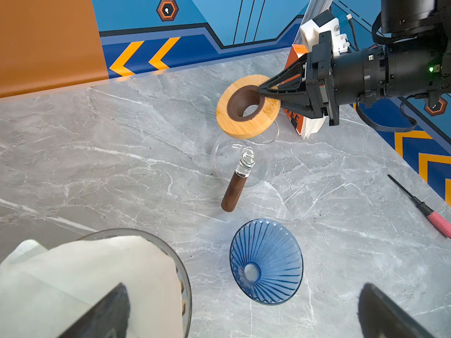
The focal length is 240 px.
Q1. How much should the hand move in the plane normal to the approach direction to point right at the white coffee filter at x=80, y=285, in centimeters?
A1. The in-plane displacement from the gripper axis to the white coffee filter at x=80, y=285 amounts to 9.4 cm to the left and 3.4 cm down.

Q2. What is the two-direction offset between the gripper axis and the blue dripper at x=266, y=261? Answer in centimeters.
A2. To line the gripper up with the blue dripper at x=266, y=261 in its own frame, it should move 3.2 cm to the right and 18.9 cm down.

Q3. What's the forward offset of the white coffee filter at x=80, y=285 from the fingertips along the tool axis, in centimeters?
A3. 3.3 cm more.

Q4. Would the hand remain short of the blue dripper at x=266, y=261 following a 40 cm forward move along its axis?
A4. No.

